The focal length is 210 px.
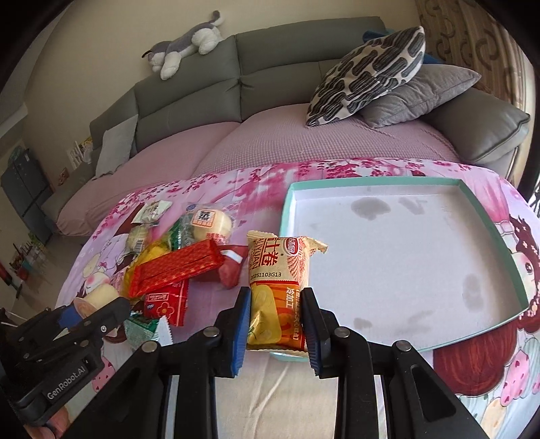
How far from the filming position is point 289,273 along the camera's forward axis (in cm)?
12.0

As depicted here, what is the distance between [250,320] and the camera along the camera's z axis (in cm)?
10.7

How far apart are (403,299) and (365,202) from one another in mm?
151

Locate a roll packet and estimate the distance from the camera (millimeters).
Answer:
(278, 290), 114 millimeters

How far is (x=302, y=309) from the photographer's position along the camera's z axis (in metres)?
0.106

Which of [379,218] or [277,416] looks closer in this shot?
[277,416]

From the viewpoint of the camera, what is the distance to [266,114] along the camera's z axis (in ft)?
2.409

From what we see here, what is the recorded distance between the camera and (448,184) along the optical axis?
235 millimetres

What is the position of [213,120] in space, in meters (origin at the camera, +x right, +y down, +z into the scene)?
(-0.305, -0.593, 0.892)

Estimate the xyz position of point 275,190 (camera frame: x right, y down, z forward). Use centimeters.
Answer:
(0.2, -7.9, 34.2)

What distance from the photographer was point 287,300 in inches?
4.37

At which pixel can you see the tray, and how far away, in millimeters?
(422,253), 199 millimeters

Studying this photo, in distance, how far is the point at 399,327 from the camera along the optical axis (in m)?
0.157

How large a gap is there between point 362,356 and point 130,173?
39.43 inches

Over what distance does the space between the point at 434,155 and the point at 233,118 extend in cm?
89.1

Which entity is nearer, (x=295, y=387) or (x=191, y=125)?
(x=295, y=387)

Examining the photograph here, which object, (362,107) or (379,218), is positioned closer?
(379,218)

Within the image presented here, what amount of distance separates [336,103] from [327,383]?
55.8cm

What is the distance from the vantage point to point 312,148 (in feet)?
1.397
